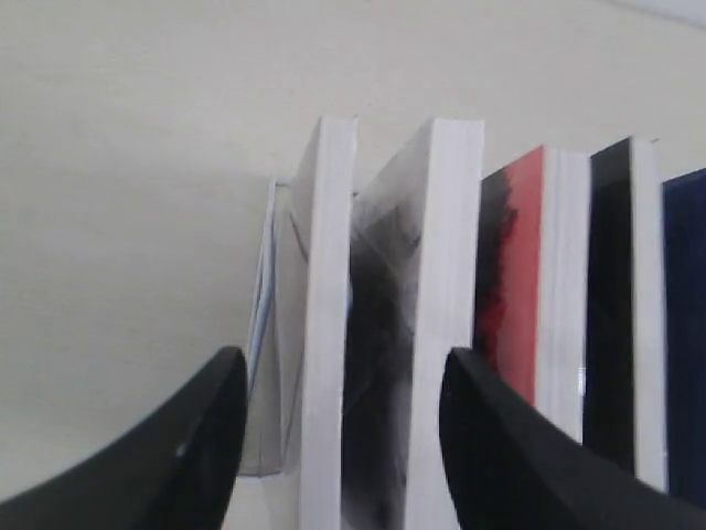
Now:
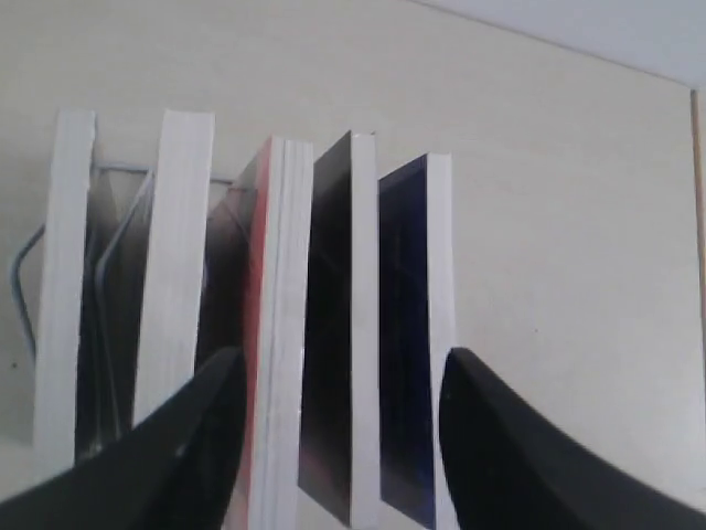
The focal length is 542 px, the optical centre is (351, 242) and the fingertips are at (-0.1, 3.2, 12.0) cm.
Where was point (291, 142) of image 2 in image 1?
[565, 153]
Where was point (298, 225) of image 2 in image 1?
[575, 243]
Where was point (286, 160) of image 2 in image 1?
[561, 172]
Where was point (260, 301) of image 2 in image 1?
[536, 342]
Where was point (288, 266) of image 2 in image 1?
[567, 292]
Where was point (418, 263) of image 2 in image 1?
[701, 277]
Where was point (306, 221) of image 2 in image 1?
[583, 239]
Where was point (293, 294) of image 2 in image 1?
[570, 335]
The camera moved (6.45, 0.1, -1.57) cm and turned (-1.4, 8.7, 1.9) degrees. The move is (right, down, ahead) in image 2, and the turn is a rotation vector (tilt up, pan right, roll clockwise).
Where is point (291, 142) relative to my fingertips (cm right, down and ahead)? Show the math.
In image 1: (565, 153)
Lens distortion: small
With the camera's turn undone = (565, 153) rotated by (1.4, -8.7, -1.9) degrees = (472, 138)
Parallax in x = 472 - 291 = 181 px
Pixels from centre = 472 - 351 = 121 px
Depth = (focal length × move right - pixels from centre × move ahead) / parallax = (542 × 6.45 - 121 × (-1.57)) / 181 = (3495.9 - (-189.97)) / 181 = 3685.87 / 181 = 20.4 cm
Right of the camera = (x - centre x) × depth / focal length = (291 - 351) × 20.4 / 542 = -2.3 cm
Down from the camera = (y - centre y) × depth / focal length = (142 - 242) × 20.4 / 542 = -3.8 cm
Offset = (right, down, depth) - fingertips = (-2.3, -3.8, 20.4) - (-0.1, 3.2, 12.0) = (-2.2, -7.0, 8.4) cm
Between the fingers? no
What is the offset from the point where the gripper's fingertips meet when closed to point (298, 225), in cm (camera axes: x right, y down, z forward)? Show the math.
In image 1: (575, 243)
Lens distortion: small
With the camera's turn undone = (575, 243) rotated by (1.4, -8.7, -1.9) degrees = (483, 224)
Parallax in x = 483 - 298 = 185 px
Pixels from centre = 483 - 351 = 132 px
Depth = (focal length × move right - pixels from centre × move ahead) / parallax = (542 × 6.45 - 132 × (-1.57)) / 185 = (3495.9 - (-207.24)) / 185 = 3703.14 / 185 = 20.0 cm
Right of the camera = (x - centre x) × depth / focal length = (298 - 351) × 20.0 / 542 = -2.0 cm
Down from the camera = (y - centre y) × depth / focal length = (225 - 242) × 20.0 / 542 = -0.6 cm
Offset = (right, down, depth) - fingertips = (-2.0, -0.6, 20.0) - (-0.1, 3.2, 12.0) = (-1.9, -3.8, 8.0) cm
Between the fingers? no
